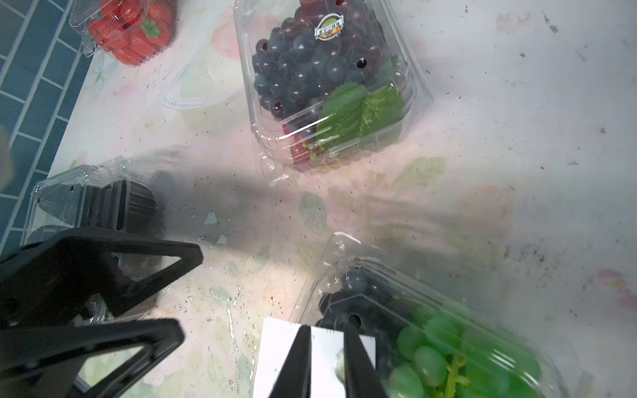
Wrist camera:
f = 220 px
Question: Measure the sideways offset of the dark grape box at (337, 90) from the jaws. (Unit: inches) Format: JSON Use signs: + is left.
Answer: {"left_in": -0.4}

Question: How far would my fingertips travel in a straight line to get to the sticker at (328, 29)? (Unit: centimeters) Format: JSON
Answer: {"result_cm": 21.1}

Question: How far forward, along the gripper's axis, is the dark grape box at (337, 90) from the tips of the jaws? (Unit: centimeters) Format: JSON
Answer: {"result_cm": 13.0}

